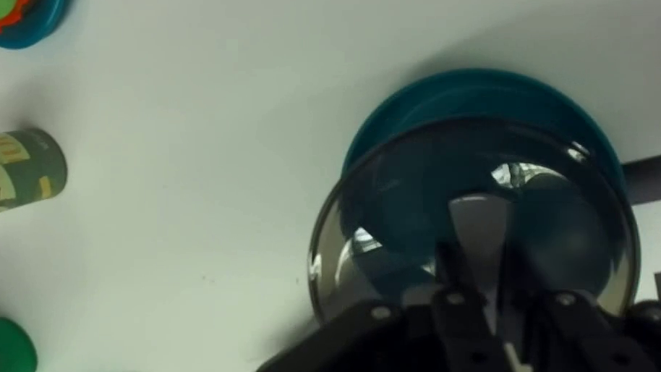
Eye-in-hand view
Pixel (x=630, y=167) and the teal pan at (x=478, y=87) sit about 7 cm from each other.
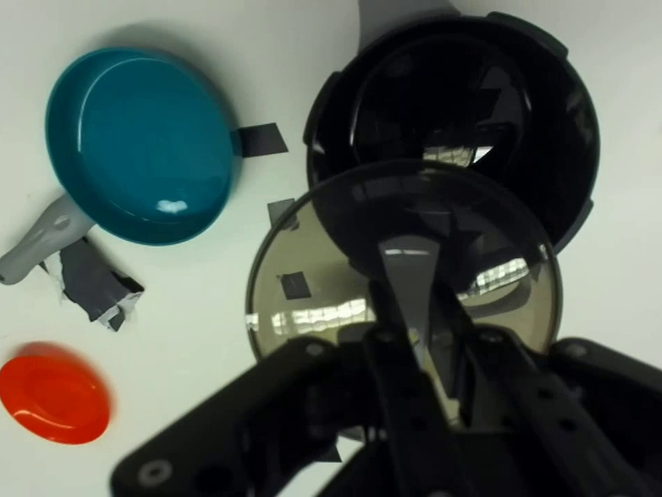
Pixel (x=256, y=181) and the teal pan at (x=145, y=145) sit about 7 cm from each other.
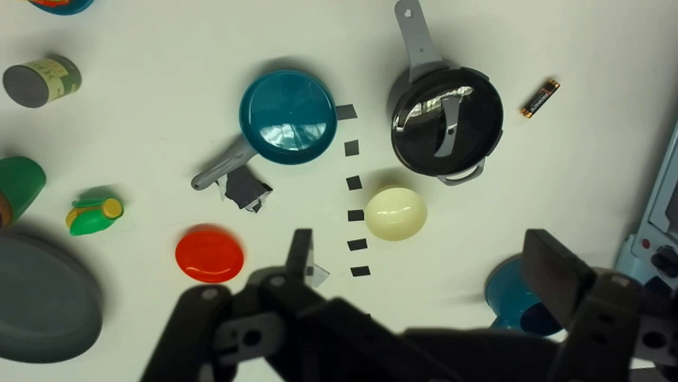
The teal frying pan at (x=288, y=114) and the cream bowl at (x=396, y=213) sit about 19 cm from each other.
